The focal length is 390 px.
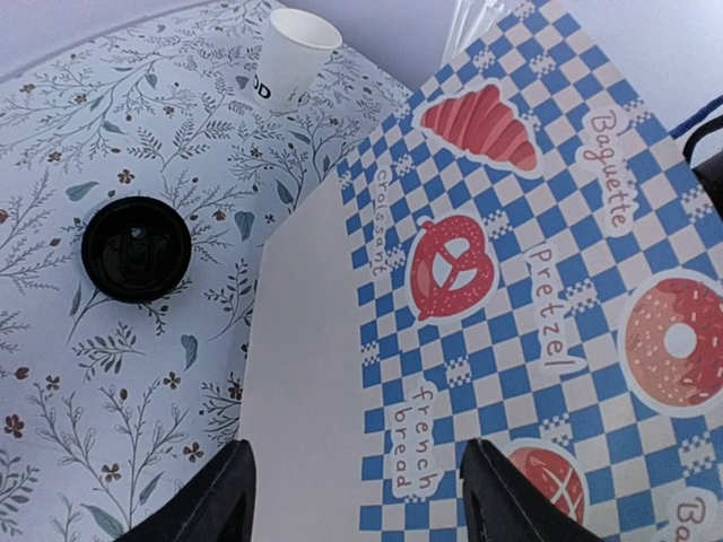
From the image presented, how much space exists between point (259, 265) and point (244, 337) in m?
0.07

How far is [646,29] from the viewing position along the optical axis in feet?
1.38

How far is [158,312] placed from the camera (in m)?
0.27

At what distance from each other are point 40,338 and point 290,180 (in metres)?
0.29

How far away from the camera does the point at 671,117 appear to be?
0.49 m

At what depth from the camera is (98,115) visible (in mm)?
322

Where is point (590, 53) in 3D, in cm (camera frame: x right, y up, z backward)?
(10.8, 9.8, -13.8)

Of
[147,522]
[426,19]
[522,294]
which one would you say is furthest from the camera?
[426,19]

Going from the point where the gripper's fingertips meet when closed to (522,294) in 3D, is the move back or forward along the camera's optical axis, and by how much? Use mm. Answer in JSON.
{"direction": "forward", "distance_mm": 41}

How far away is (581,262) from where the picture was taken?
123 mm

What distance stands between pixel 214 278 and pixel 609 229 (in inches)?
11.20

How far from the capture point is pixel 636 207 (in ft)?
0.36

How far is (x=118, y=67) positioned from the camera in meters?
0.36

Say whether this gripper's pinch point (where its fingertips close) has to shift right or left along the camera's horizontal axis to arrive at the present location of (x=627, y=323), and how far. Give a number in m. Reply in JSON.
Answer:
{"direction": "right", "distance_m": 0.087}

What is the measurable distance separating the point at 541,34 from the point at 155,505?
1.211 ft

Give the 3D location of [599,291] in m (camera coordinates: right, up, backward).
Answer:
(0.083, -0.009, -0.115)

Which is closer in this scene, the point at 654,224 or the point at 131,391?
the point at 654,224

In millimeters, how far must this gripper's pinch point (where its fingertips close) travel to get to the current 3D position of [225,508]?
37

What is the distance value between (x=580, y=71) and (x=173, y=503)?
209 mm

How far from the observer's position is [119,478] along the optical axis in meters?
0.20

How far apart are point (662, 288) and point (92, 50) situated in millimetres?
580

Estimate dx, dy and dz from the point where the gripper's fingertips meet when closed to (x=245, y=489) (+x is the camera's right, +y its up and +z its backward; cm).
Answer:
(-3.0, -0.8, 0.6)

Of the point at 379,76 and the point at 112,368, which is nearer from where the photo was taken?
the point at 112,368

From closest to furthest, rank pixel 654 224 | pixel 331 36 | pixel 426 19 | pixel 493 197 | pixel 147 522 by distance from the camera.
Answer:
pixel 147 522, pixel 654 224, pixel 493 197, pixel 331 36, pixel 426 19

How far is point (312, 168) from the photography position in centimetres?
42.4

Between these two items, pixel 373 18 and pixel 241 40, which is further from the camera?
pixel 373 18

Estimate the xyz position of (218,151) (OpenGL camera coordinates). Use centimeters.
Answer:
(-14.6, 11.9, -37.4)
